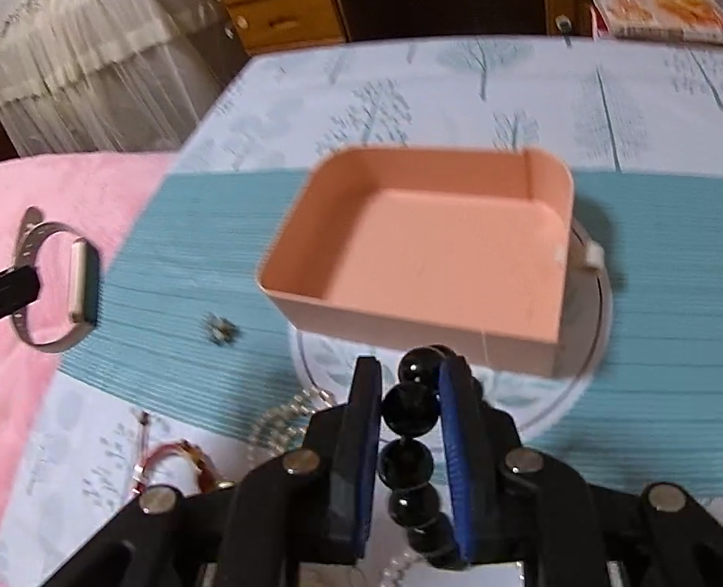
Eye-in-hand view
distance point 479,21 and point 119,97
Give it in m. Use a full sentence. Point 119,97 lies at a distance from point 479,21 of about 1.163 meters.
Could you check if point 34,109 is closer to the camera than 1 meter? No.
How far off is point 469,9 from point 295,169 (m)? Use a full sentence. A string stretched from point 295,169 to point 469,9 would measure 0.863 meters.
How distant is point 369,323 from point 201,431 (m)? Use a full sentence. Point 201,431 and point 369,323 sit about 0.137 meters from each other.
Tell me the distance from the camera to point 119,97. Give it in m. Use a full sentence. Point 119,97 has a depth from the camera of 1.334 meters.
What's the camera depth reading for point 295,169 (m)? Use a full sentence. The photo places point 295,169 at a depth of 0.400 meters.
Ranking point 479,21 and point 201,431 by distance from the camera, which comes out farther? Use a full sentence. Of point 479,21 and point 201,431, the one farther from the camera is point 479,21.
